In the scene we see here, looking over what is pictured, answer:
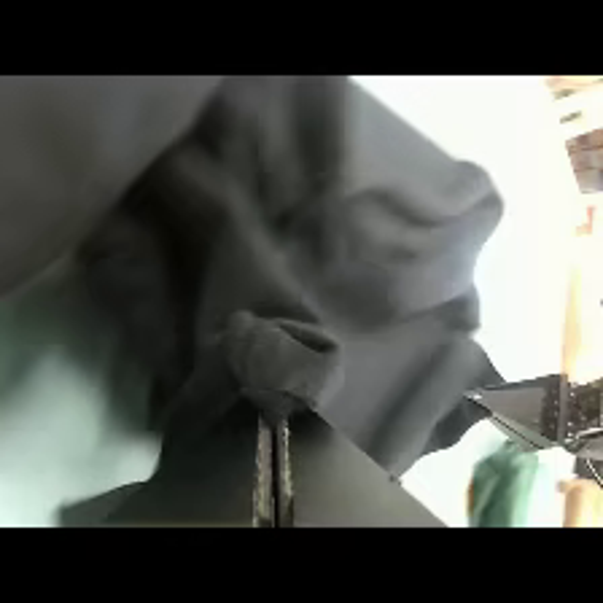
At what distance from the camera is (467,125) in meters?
0.641

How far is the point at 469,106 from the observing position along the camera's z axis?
645 mm

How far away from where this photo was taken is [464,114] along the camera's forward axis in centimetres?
63.3

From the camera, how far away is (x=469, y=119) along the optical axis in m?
0.645

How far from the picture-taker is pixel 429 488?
0.571m

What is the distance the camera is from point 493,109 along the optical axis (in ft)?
2.361
